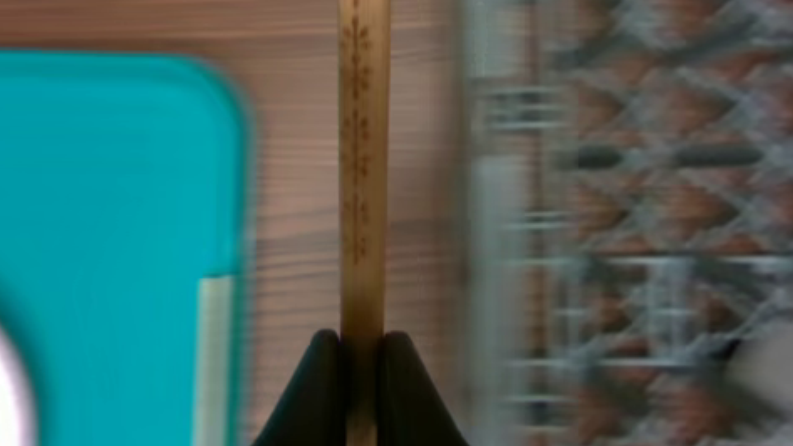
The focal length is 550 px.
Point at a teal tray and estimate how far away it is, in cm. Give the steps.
Position in the image: (37, 171)
Edges: (33, 393), (39, 52)
Size in the image = √((39 − 33)² + (393 − 52)²) = 341 px
Physical size ≈ 20.2 cm
Depth = focal length × physical size ÷ size in the image = 550 × 20.2 ÷ 341 = 32.6 cm
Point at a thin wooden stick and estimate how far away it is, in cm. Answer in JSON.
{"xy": [366, 4], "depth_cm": 7.4}
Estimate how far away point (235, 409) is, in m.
0.309
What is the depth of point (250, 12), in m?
0.312
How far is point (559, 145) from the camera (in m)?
0.289
